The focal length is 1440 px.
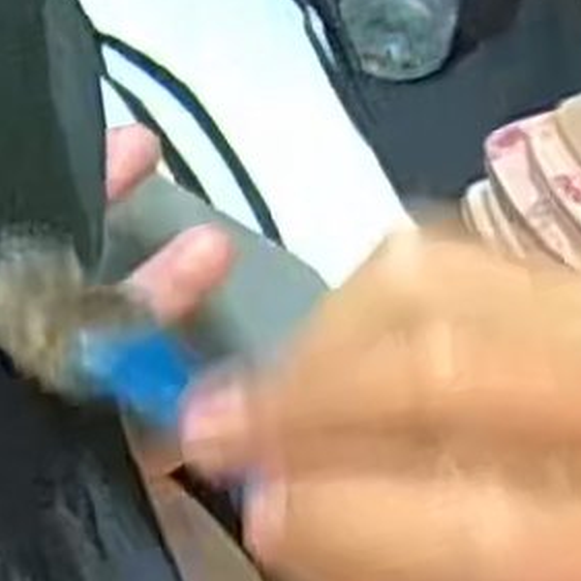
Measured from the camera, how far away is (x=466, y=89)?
2.464 feet

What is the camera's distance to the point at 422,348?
0.667 ft

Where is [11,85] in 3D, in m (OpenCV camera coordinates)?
(-0.062, -0.045, 0.316)

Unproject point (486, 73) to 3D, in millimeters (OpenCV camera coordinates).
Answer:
(102, -113, 745)

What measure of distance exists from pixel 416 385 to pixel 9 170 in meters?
0.14

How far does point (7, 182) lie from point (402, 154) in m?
0.47

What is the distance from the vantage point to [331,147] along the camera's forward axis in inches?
22.23

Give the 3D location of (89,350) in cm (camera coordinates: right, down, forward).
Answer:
(-3.7, 1.1, 27.0)

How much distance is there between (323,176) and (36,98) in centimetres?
24.5

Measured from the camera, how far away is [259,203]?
550 millimetres

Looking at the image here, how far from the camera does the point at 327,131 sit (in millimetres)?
569

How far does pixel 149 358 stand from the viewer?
0.27 meters

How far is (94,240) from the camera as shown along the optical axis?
1.063 feet

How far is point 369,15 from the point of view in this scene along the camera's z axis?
2.264 ft

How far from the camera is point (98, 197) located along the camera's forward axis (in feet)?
1.07
